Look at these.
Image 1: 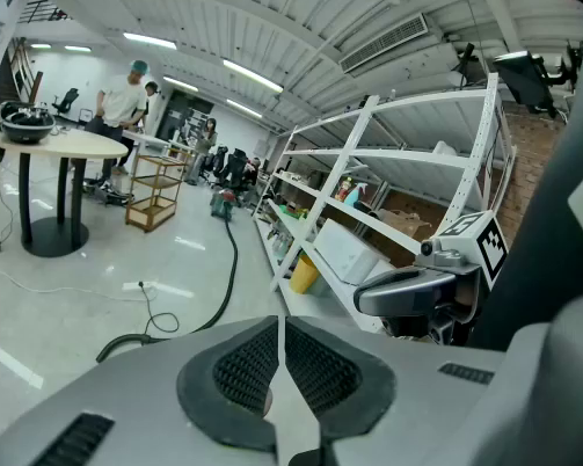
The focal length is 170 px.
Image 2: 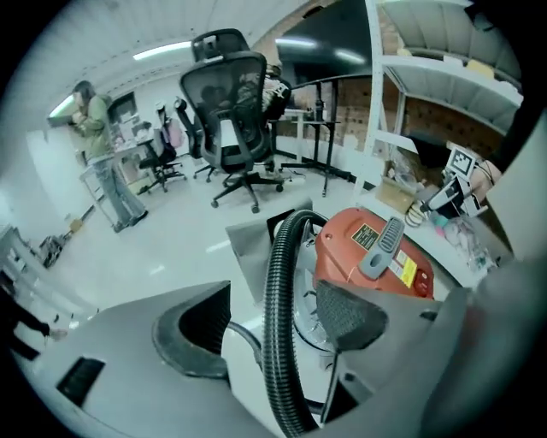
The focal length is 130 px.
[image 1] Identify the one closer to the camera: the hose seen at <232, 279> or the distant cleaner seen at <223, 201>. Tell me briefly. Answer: The closer one is the hose.
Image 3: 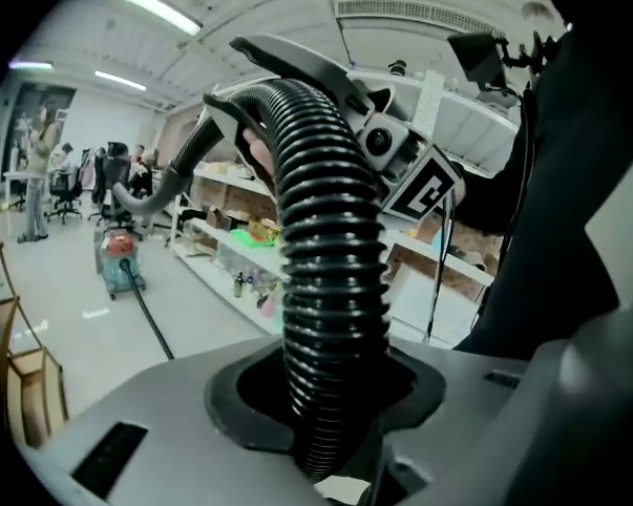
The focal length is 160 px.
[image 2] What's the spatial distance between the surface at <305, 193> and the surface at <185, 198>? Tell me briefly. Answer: roughly 1.31 metres
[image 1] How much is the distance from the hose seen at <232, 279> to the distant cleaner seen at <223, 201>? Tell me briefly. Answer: approx 1.61 metres
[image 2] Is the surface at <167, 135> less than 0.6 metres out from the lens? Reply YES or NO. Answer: NO
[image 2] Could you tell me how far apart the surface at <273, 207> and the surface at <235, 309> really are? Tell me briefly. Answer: ~0.76 metres
